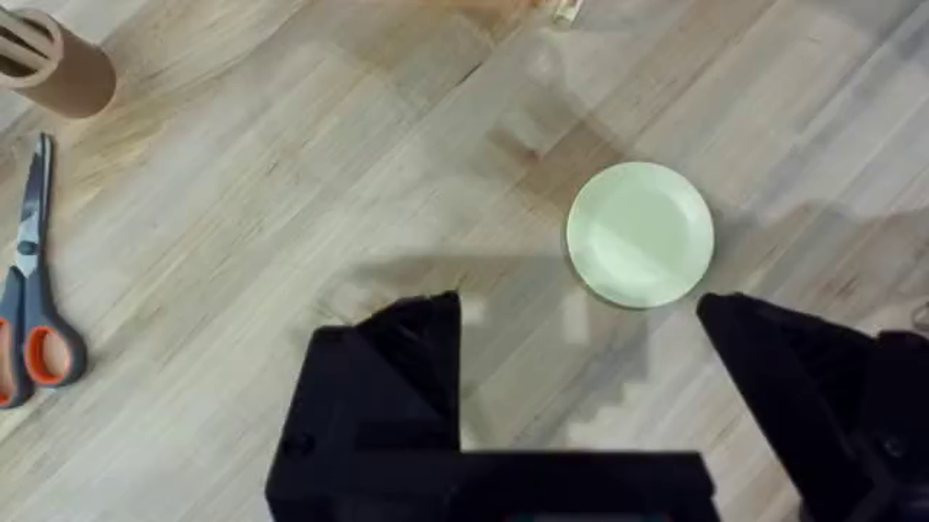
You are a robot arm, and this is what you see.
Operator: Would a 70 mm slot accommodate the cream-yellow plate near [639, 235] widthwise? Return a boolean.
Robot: false
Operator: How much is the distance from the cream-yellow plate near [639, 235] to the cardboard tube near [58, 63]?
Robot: about 440 mm
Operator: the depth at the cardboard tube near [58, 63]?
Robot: about 369 mm
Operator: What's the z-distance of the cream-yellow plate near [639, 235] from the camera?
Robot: about 415 mm
